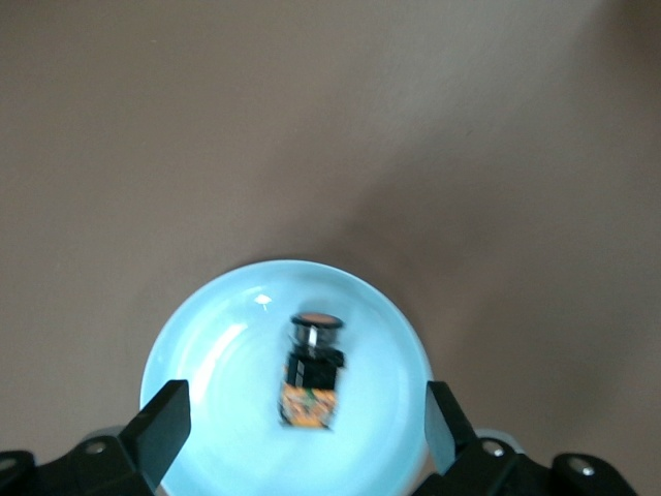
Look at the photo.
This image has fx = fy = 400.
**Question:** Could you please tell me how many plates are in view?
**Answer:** Just one plate.

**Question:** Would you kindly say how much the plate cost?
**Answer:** I can't tell from the photo.

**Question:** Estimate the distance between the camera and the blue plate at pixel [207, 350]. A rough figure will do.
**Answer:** 0.26 m

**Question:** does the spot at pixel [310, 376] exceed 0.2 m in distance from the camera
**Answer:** Yes

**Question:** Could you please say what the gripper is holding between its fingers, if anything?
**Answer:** It doesn't appear to be holding anything.

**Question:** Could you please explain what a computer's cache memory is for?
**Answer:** Cache memory keeps frequently used data close to the processor so it can be reached quickly.

